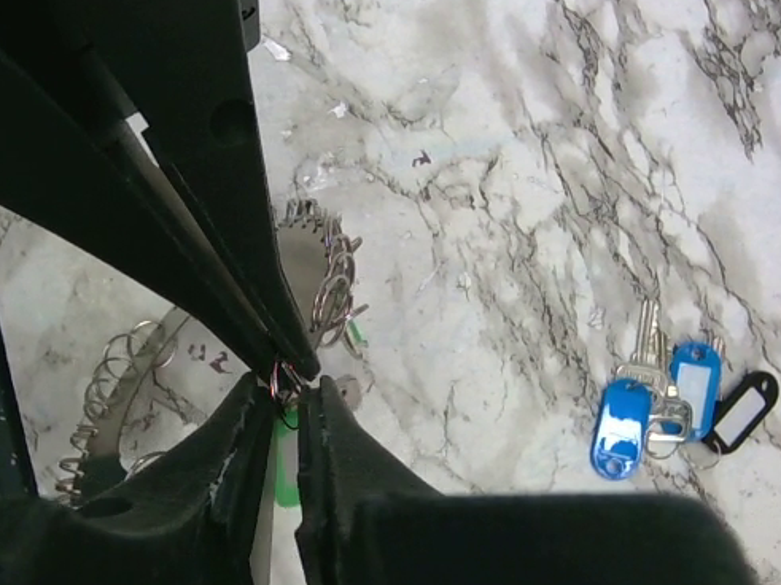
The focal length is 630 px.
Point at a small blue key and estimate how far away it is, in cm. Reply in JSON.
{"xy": [624, 415], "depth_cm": 29.5}
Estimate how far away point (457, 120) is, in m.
0.302
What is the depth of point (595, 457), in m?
0.297
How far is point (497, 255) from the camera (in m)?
0.300
